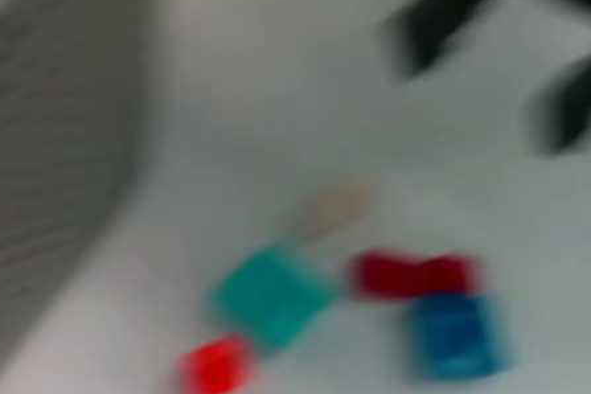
Query: Making a two-panel strip of the blue block at (452, 328) and the teal block at (273, 296) arranged as they are in the photo, which panel goes on the left, the teal block at (273, 296) or the blue block at (452, 328)?
Result: The teal block.
Query: A tight bounding box around the small red cube at (217, 368) must grow to also include the blue block at (452, 328). Which side edge has to be pushed outward, the left or right one?
Result: Right.
Query: If this photo were rotated 180 degrees, which would then sit nearer the top edge, the teal block at (273, 296) or the small red cube at (217, 368)?
Result: The small red cube.
